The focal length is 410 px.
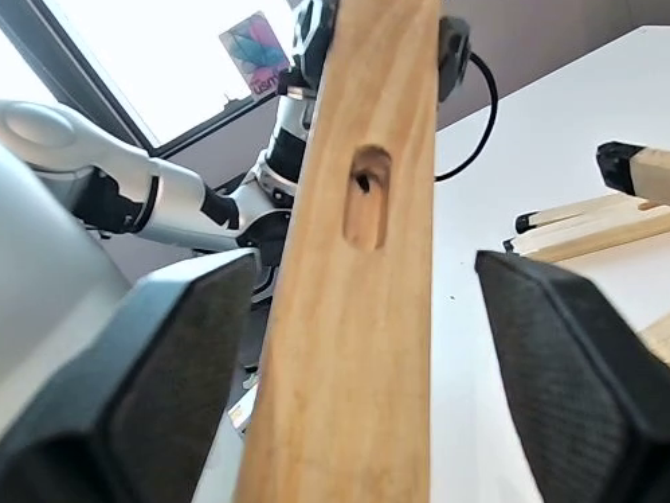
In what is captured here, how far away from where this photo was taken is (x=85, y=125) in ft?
1.013

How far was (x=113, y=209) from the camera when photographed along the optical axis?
32.1 centimetres

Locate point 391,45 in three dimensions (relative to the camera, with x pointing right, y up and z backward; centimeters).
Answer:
(2.0, 7.4, -14.5)

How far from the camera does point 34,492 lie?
49 millimetres

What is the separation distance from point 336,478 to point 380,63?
12.5cm

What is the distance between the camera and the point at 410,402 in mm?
86

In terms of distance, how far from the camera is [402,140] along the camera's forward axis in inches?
4.89

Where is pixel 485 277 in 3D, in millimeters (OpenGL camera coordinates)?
(39, -7, -105)

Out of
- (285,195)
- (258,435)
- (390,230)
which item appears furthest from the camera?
(285,195)

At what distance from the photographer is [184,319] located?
2.78 inches

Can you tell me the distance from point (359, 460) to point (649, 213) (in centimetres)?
37.7

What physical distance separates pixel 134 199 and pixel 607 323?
13.16 inches

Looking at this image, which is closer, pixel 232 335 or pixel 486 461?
pixel 232 335

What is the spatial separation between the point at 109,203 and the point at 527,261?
31.5 cm

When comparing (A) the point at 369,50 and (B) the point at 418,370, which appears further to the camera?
(A) the point at 369,50

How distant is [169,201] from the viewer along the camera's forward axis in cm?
34.1

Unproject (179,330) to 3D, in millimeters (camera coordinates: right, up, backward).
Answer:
(-26, -13, -69)

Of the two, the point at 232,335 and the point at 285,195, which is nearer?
the point at 232,335

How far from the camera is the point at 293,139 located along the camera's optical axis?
356 mm

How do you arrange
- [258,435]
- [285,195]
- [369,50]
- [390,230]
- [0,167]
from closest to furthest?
[258,435] < [390,230] < [369,50] < [0,167] < [285,195]

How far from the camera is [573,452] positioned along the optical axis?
6.1cm

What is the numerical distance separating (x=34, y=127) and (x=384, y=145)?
10.80 inches
